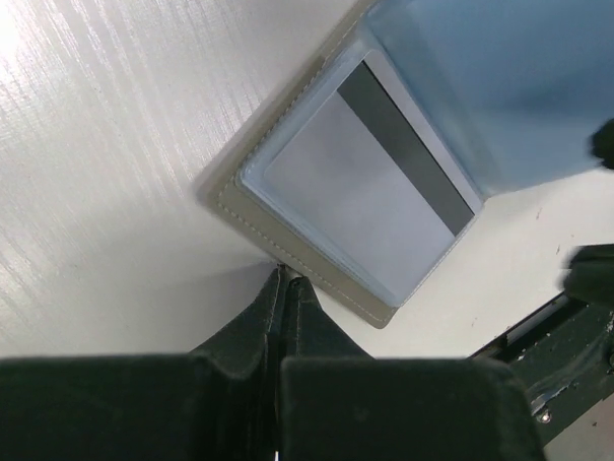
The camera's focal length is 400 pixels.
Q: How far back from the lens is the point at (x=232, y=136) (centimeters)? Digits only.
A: 12.5
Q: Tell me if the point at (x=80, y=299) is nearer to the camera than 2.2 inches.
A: no
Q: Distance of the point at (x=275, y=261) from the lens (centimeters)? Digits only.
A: 14.8
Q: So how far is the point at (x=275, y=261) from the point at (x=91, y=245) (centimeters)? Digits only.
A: 6.1
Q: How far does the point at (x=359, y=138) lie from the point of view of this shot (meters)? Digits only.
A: 0.135
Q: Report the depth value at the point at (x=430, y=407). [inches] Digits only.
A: 1.2
